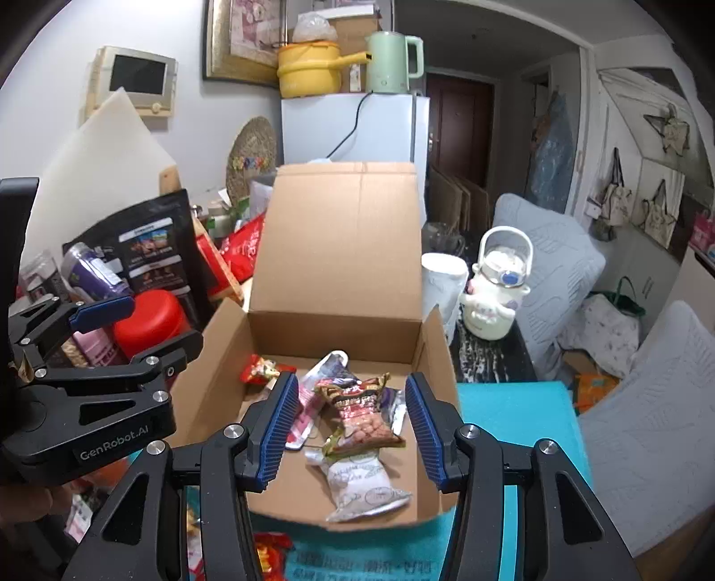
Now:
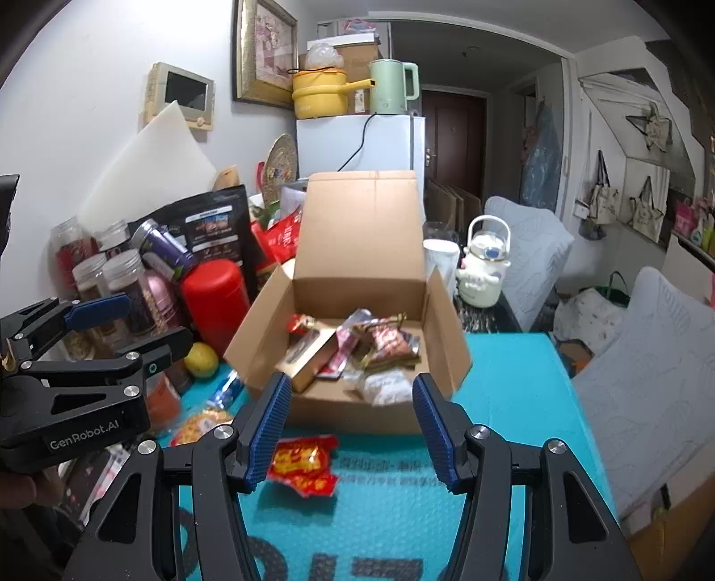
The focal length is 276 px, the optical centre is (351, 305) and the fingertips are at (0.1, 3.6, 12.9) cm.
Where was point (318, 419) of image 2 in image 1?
[267, 514]
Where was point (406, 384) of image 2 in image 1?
[381, 475]
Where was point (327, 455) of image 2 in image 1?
[279, 556]
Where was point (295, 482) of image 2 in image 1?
out of view
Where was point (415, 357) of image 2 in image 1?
[396, 441]
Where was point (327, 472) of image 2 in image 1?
[279, 575]
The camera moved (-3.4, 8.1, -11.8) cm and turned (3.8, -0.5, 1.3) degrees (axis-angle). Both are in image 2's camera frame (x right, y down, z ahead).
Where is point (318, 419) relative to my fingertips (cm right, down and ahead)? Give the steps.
Same point in image 1: (267, 514)
Lens distortion: too large to triangulate
Estimated depth ≈ 30.1 cm
Right of the camera ≈ -3.8 cm
Down from the camera ≈ 13.3 cm
Offset = (right, down, depth) − fingertips = (-3.8, 13.3, 30.1) − (0.1, 3.6, 12.9) = (-3.9, 9.7, 17.2) cm
Between the fingers? no
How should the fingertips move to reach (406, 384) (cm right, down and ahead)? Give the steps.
Same point in image 1: (381, 475)
Lens distortion: too large to triangulate
Estimated depth ≈ 33.3 cm
Right of the camera ≈ 6.9 cm
Down from the camera ≈ 10.0 cm
Offset = (right, down, depth) − fingertips = (6.9, 10.0, 33.3) − (0.1, 3.6, 12.9) = (6.8, 6.4, 20.4) cm
Between the fingers? no
